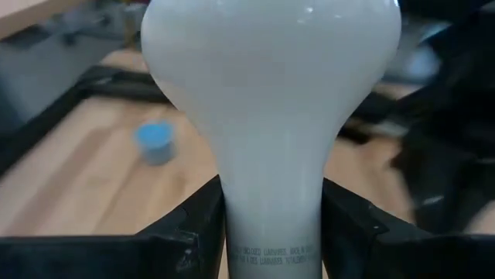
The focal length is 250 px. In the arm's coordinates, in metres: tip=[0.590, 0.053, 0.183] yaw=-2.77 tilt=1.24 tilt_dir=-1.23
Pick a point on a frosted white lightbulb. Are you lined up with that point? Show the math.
Frosted white lightbulb: pixel (274, 63)
Spot straight below the gripper: below the picture
Offset right in the picture ≈ -0.008 m
Offset up in the picture ≈ -0.011 m, after correcting for the viewing angle (in raw pixels, the point is above the landing spot)
Picture right, in the arm's axes = (cos(yaw), sin(yaw)) = (cos(-2.77), sin(-2.77)) = (-0.932, -0.363)
Picture up, in the arm's axes = (-sin(yaw), cos(yaw)) = (0.363, -0.932)
Move = offset right × picture right + offset up × picture up = -0.008 × (-0.932, -0.363) + (-0.011) × (0.363, -0.932) = (0.003, 0.013) m
New position = tip + move = (0.590, 0.053) + (0.003, 0.013) = (0.593, 0.066) m
Length of the move = √(0.003² + 0.013²) = 0.013 m
Lined up (within 0.02 m)? 0.013 < 0.02, so yes
